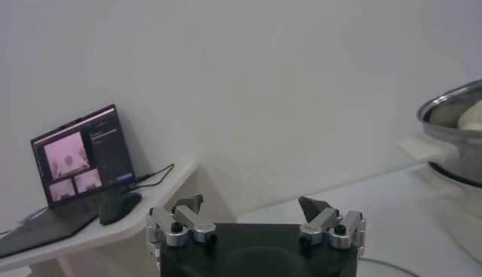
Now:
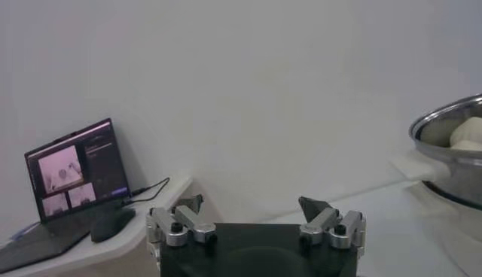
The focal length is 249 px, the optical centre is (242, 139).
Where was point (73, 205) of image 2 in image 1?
[79, 191]
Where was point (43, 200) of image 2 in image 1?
[50, 186]
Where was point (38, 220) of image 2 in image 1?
[45, 205]
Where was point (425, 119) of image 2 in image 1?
[434, 102]
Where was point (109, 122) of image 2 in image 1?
[113, 108]
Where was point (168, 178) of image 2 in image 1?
[172, 164]
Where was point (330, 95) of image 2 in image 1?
[336, 81]
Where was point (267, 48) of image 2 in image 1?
[273, 32]
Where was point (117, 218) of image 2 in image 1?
[124, 202]
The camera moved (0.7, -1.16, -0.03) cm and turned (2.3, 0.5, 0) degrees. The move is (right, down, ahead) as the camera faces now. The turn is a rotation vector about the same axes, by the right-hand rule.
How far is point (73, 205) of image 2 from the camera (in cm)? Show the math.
In image 1: (79, 191)
Lens distortion: small
Corrected for the turn = (79, 191) rotated by (-2.3, -0.5, 0) degrees = (74, 202)
Disparity in y = 202 - 205 = -3 px, too small to triangulate
Depth by eye: about 77.3 cm
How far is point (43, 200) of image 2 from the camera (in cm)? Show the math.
In image 1: (50, 186)
Lens distortion: small
Corrected for the turn = (50, 186) rotated by (-2.3, -0.5, 0) degrees = (45, 197)
Disparity in y = 197 - 200 = -3 px, too small to triangulate
Depth by eye: about 80.0 cm
